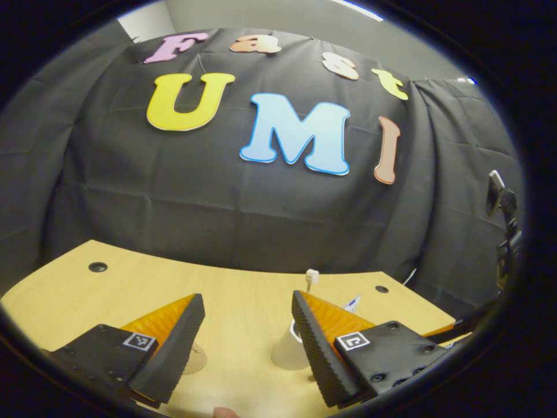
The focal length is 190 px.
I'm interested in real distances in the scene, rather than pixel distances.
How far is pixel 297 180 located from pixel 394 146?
0.554 metres

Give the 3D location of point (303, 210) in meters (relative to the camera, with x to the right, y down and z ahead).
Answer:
(0.096, 0.006, 0.699)

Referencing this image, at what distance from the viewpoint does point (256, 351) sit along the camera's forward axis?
0.238 m

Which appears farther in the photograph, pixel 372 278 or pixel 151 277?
pixel 372 278

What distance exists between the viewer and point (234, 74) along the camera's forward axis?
2.017 feet

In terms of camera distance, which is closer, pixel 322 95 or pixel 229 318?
pixel 229 318

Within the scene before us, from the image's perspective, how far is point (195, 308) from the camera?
10.8cm

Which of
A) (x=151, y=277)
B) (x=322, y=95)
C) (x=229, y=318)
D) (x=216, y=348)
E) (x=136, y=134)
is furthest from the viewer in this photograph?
(x=322, y=95)

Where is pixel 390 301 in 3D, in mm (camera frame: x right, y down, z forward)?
(380, 328, 451)

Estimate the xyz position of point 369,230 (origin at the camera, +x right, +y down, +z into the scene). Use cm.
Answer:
(41.3, 10.6, 76.6)

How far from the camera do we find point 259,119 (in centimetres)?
65.0

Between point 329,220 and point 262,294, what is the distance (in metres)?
0.418

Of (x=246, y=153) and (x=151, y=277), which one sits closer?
(x=151, y=277)

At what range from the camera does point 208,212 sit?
63.4 cm

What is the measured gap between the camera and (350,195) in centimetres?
73.2

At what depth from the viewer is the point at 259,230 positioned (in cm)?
67.3

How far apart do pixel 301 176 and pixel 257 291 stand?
477mm

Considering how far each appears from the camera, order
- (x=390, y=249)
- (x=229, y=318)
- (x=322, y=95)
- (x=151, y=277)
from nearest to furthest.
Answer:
(x=229, y=318)
(x=151, y=277)
(x=322, y=95)
(x=390, y=249)

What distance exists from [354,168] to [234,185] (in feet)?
1.621

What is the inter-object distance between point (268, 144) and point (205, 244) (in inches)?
19.23

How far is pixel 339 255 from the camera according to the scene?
750 millimetres

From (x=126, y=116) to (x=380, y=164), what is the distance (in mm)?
1141

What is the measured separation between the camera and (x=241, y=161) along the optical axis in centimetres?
65.1
